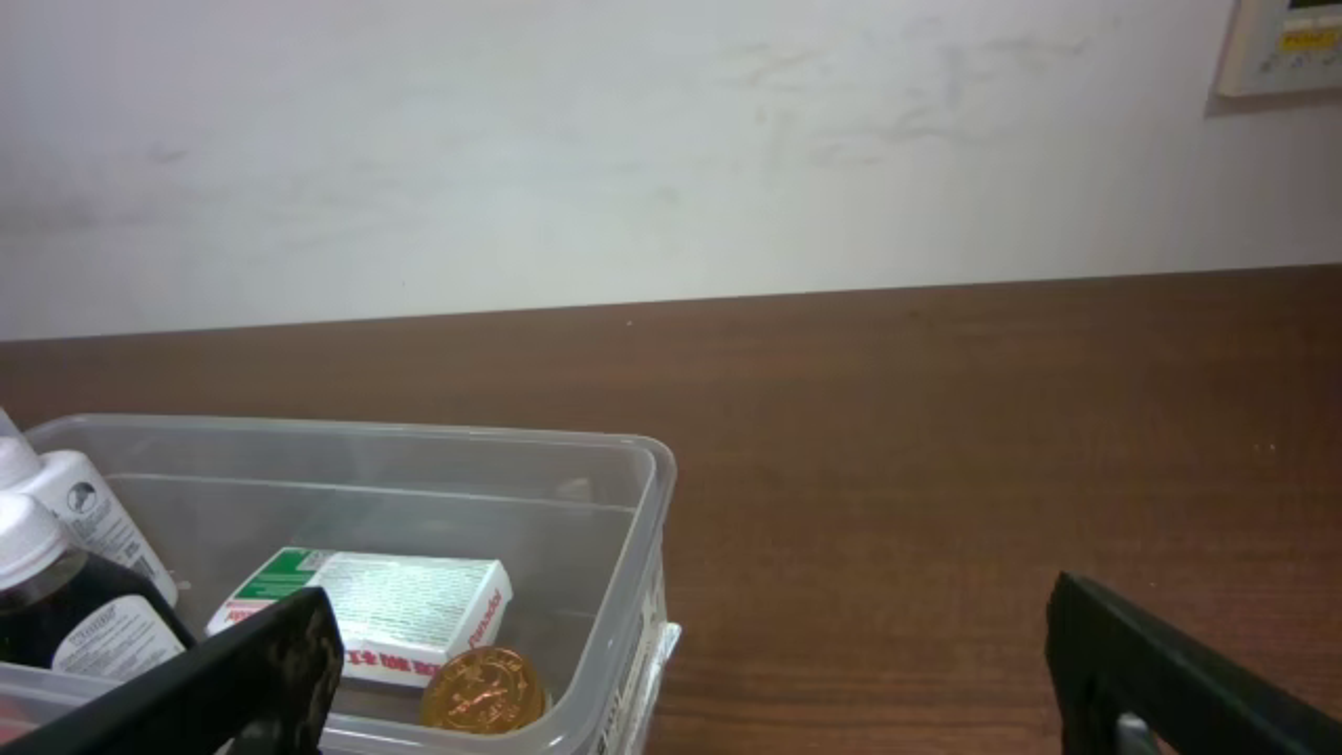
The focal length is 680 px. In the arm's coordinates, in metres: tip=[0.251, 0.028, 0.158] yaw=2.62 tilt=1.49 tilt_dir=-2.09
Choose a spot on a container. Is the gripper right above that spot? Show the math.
Container: at (235, 489)
Spot straight below the gripper: below the image
Error right in the image ≈ -0.225 m
Error up in the image ≈ 0.197 m
Image right, in the arm's axes = (cos(yaw), sin(yaw)) = (cos(2.62), sin(2.62)) = (-0.867, 0.498)
Image up, in the arm's axes = (-sin(yaw), cos(yaw)) = (-0.498, -0.867)
Move = error right × image right + error up × image up = -0.225 × (-0.867, 0.498) + 0.197 × (-0.498, -0.867) = (0.097, -0.283) m
Goal = tip + move = (0.251, 0.028) + (0.097, -0.283) = (0.348, -0.255) m
Length of the move = √(0.097² + (-0.283)²) = 0.299 m
Lined up (within 0.02 m)? 0.299 ≥ 0.02, so no
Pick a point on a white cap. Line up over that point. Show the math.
White cap: at (34, 544)
Spot straight below the gripper: below the image
Error right in the image ≈ -0.234 m
Error up in the image ≈ 0.115 m
Image right, in the arm's axes = (cos(yaw), sin(yaw)) = (cos(2.62), sin(2.62)) = (-0.867, 0.498)
Image up, in the arm's axes = (-sin(yaw), cos(yaw)) = (-0.498, -0.867)
Move = error right × image right + error up × image up = -0.234 × (-0.867, 0.498) + 0.115 × (-0.498, -0.867) = (0.146, -0.216) m
Goal = tip + move = (0.251, 0.028) + (0.146, -0.216) = (0.397, -0.188) m
Length of the move = √(0.146² + (-0.216)²) = 0.261 m
Lined up to begin with (within 0.02 m)? 0.261 ≥ 0.02, so no
